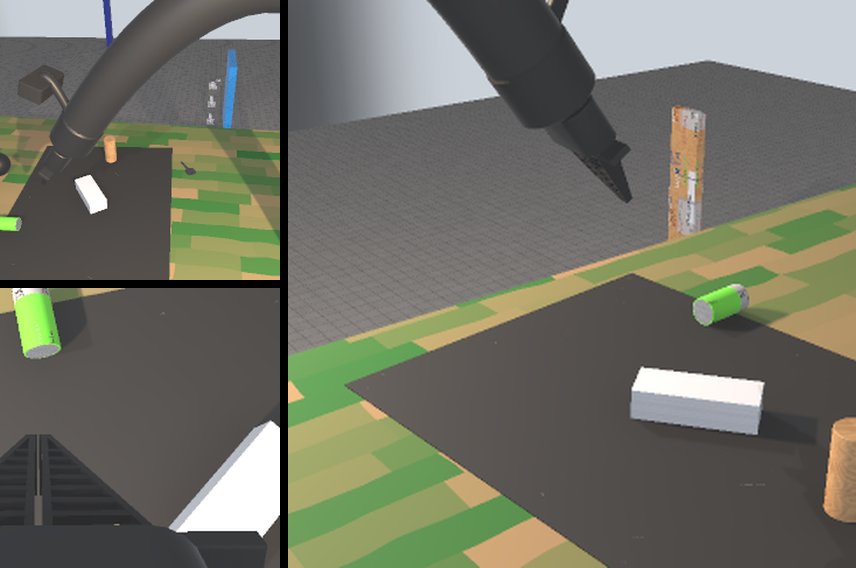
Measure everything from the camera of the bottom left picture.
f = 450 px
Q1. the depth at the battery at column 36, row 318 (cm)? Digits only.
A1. 29.1

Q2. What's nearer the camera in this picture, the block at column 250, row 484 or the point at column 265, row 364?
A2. block at column 250, row 484

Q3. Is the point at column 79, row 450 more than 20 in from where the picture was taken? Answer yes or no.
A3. No.

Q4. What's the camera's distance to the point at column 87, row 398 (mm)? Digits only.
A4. 314

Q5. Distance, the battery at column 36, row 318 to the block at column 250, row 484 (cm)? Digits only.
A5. 17.0

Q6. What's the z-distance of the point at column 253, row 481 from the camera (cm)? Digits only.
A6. 30.0

